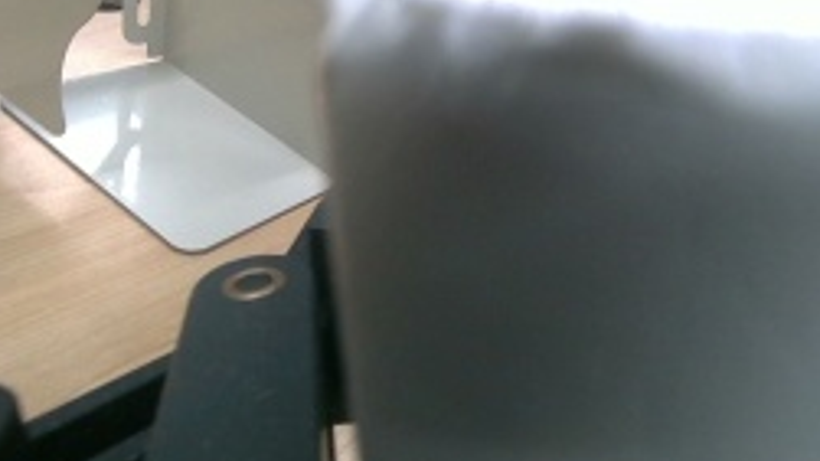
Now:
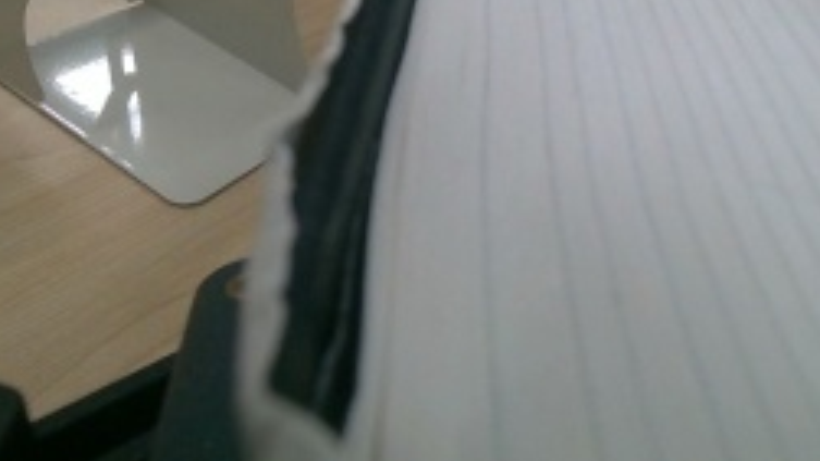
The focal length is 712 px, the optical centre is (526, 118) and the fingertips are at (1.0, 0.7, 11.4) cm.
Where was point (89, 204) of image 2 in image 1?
[92, 241]
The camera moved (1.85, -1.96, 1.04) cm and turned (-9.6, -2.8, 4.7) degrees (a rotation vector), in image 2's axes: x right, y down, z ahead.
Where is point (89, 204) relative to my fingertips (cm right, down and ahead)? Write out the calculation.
Match in image 1: (92, 241)
Lens distortion: small
With the camera's turn undone = (92, 241) rotated by (9.6, 2.8, -4.7) degrees = (152, 151)
Shift in x = 152 - 89 = 63 px
Pixels from centre = 152 - 526 = -374 px
Depth = (focal length * move right - pixels from centre * move ahead) / shift = (712 * 1.85 - (-374) * 1.04) / 63 = (1317.2 - (-388.96)) / 63 = 1706.16 / 63 = 27.1 cm
Right of the camera ~ -16.8 cm
Down from the camera ~ 3.3 cm
From the fingertips = (right, down, depth) - fingertips = (-16.8, 3.3, 27.1) - (1.0, 0.7, 11.4) = (-17.8, 2.6, 15.7) cm
Would the fingertips close on that exact spot? no
